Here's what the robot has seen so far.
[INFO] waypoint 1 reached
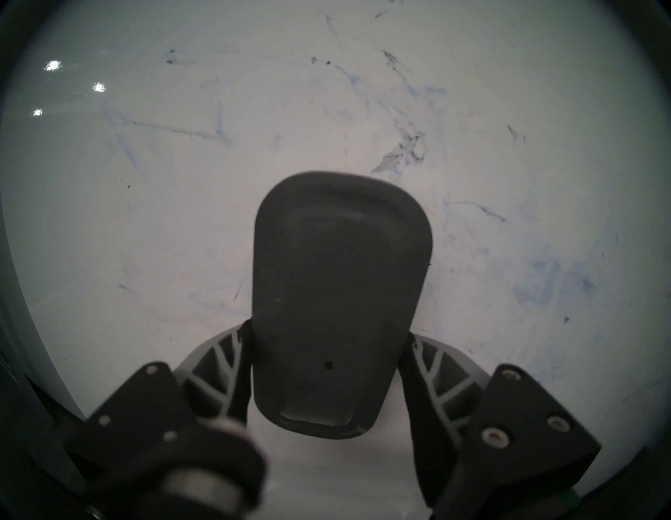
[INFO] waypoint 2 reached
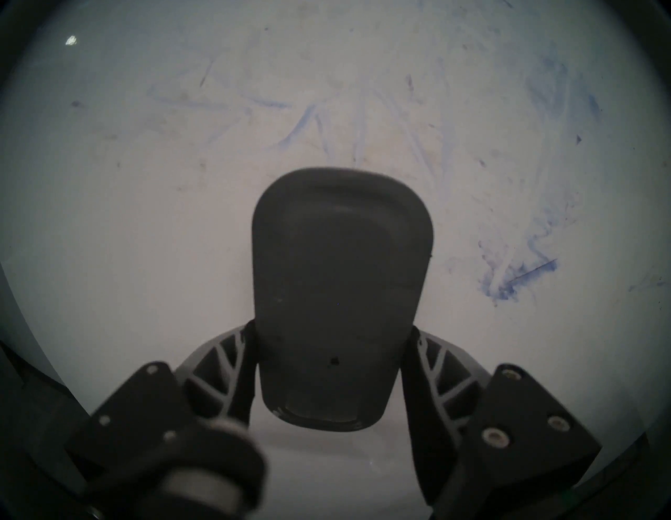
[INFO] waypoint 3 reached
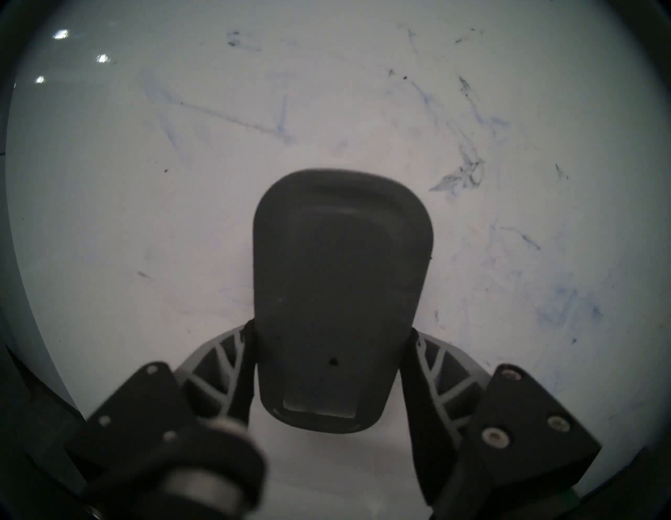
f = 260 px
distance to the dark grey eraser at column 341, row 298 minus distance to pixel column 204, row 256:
-1.0 inches
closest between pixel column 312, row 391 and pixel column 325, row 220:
pixel column 325, row 220
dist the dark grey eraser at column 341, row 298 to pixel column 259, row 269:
1.2 inches
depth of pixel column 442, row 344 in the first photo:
3.7 inches
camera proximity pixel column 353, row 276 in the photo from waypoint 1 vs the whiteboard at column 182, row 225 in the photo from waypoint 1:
pixel column 353, row 276 in the photo from waypoint 1
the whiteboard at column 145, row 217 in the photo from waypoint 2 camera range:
4.6 inches
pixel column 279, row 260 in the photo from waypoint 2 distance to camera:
3.4 inches
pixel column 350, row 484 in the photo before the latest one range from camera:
10.9 inches
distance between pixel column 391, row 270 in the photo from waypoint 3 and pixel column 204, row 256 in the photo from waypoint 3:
3.4 inches
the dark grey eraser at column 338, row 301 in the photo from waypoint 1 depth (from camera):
3.6 inches
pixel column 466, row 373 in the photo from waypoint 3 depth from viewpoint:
3.1 inches
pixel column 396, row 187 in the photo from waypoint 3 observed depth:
3.1 inches
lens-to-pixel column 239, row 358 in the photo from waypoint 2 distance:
3.4 inches
